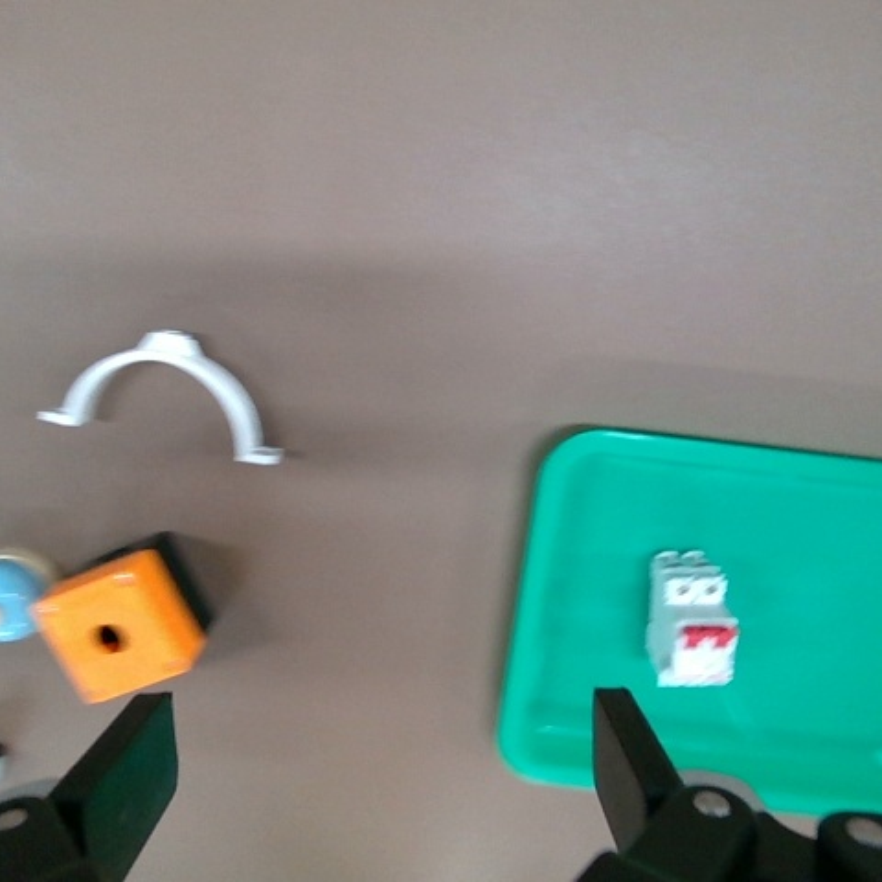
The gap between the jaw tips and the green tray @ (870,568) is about 43.5 cm.
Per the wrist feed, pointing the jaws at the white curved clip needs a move up.
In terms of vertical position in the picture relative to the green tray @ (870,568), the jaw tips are further down.
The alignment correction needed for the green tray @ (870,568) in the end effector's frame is 30.8 cm to the right and 5.9 cm down.
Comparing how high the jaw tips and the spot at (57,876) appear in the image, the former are higher.
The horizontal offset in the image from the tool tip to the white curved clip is 14.7 cm to the left.
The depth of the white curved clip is 43.9 cm.
